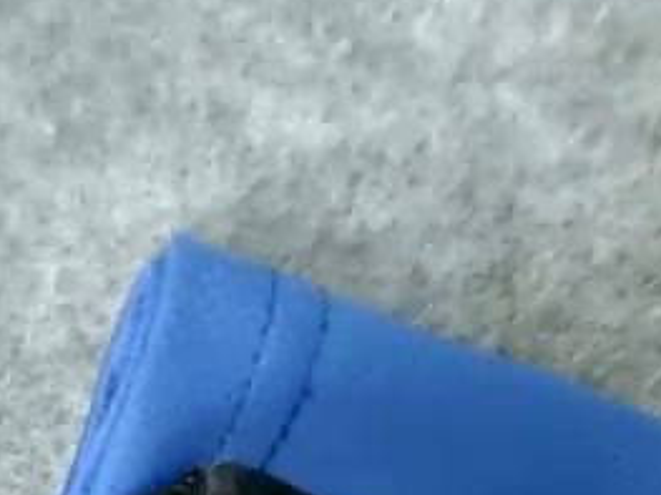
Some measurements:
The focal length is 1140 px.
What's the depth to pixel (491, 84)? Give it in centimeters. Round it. 12 cm
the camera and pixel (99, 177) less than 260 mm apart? Yes
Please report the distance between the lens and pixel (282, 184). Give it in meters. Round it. 0.13 m
